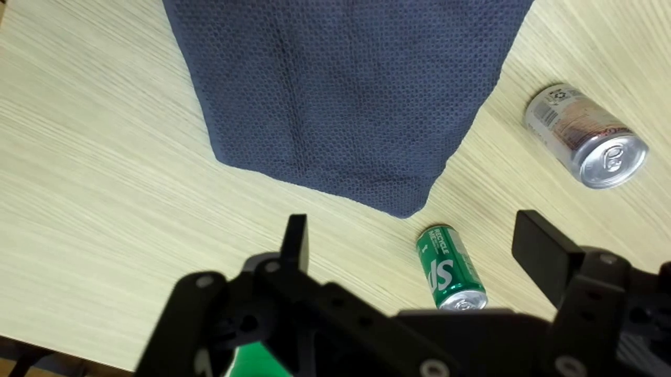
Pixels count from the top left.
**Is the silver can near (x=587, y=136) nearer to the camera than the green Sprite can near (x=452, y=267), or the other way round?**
Between the green Sprite can near (x=452, y=267) and the silver can near (x=587, y=136), the lens is nearest to the silver can.

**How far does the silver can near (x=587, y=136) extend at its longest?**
At its longest, the silver can near (x=587, y=136) measures roughly 4.4 in.

